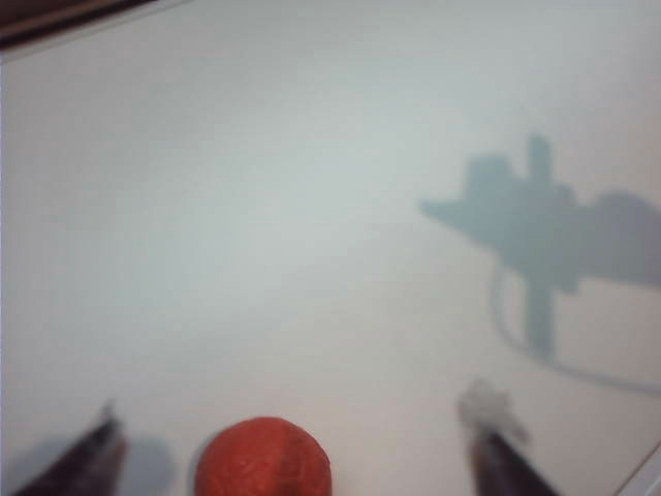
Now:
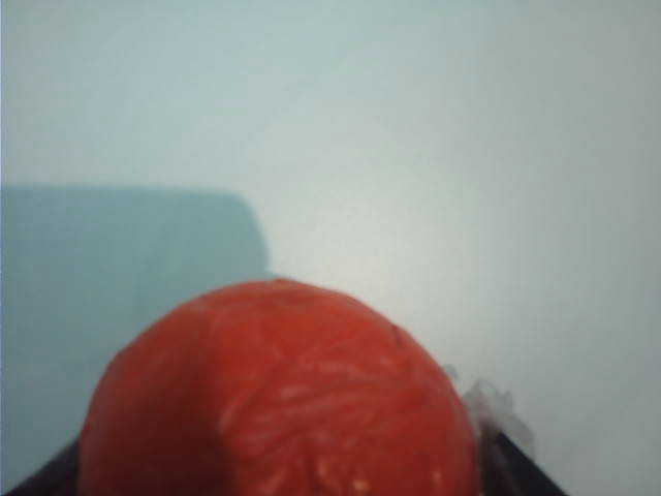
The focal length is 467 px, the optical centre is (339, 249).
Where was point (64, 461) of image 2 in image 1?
on the gripper
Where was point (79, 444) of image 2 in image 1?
on the gripper
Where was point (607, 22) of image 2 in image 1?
[416, 312]
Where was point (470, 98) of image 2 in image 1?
[359, 346]
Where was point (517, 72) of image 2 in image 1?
[379, 334]
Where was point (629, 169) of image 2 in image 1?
[432, 374]
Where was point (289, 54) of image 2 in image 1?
[285, 331]
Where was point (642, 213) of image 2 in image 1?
[440, 393]
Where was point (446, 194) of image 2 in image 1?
[351, 387]
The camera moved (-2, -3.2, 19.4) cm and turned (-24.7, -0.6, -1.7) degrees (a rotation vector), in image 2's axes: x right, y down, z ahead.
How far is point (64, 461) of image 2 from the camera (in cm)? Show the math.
Same point in image 1: it moves with the camera, so can't triangulate
Estimated depth: about 8.2 cm
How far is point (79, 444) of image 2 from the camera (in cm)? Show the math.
Same point in image 1: it moves with the camera, so can't triangulate
Estimated depth: about 8.4 cm
